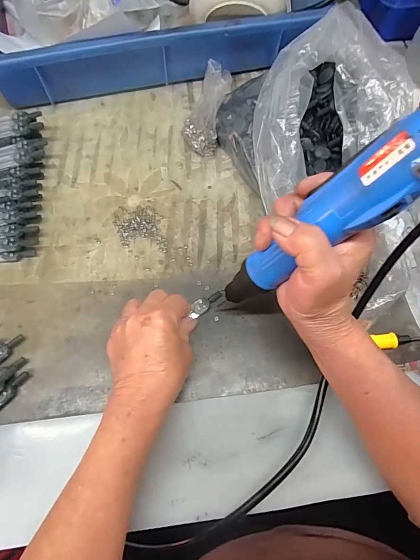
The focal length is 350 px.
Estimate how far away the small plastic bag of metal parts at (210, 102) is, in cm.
41.6
